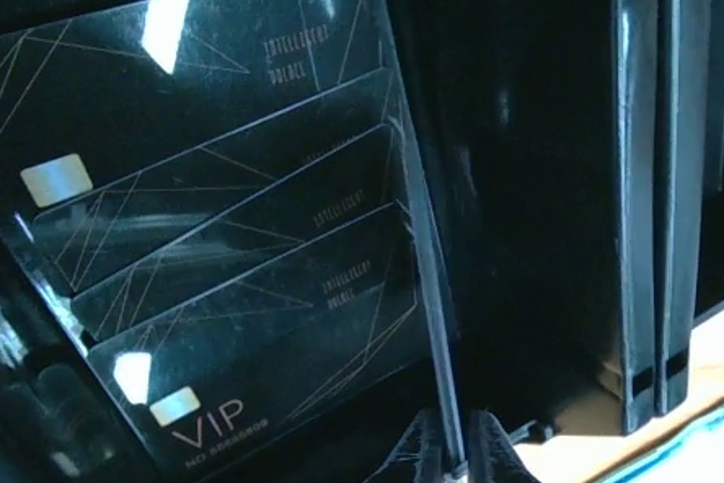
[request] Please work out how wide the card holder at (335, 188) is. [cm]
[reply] 1.5
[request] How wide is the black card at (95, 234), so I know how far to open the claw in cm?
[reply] 1.6
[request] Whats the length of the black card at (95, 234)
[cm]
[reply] 8.2
